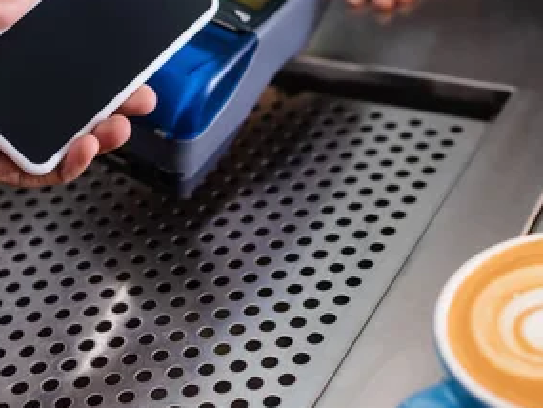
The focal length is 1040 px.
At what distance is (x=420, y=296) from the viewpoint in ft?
1.94

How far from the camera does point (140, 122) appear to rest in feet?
2.09

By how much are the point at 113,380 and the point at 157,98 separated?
170mm

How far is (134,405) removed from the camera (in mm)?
553

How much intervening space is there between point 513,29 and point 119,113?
36cm

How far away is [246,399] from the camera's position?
1.79ft

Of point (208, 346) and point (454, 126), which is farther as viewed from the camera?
point (454, 126)

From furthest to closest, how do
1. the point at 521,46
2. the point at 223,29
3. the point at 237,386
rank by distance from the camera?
the point at 521,46 → the point at 223,29 → the point at 237,386

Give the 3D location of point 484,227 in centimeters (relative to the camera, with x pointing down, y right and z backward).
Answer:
(1, 13, -63)

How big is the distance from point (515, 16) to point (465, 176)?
23 cm

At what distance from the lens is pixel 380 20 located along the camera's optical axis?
2.83 ft

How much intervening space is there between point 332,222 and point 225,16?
15 centimetres

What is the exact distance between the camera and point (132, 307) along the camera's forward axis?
62 centimetres

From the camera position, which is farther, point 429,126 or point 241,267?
point 429,126

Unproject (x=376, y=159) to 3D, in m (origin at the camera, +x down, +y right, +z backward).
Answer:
(-0.03, 0.07, -0.72)

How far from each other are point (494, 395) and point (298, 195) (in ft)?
1.01

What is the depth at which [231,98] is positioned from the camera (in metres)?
0.65

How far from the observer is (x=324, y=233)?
0.66 m

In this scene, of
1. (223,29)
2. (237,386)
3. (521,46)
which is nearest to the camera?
(237,386)

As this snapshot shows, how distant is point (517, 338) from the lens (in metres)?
0.44

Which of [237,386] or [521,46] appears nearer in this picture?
[237,386]

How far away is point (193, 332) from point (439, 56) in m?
0.33

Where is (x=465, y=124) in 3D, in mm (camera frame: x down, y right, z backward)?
(-57, 138, -749)
